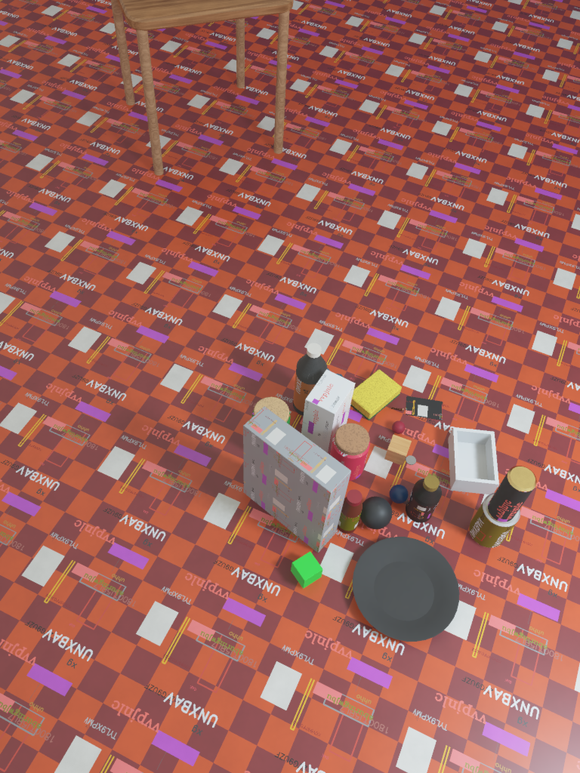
The box seen at (327, 409) is at a depth of 1.4 m.
The tray seen at (473, 461) is at a depth of 1.5 m.
The bottle seen at (424, 499) is at a depth of 1.4 m.
The cube seen at (397, 450) is at a depth of 1.5 m.
The spot at (403, 431) is at a depth of 1.6 m.
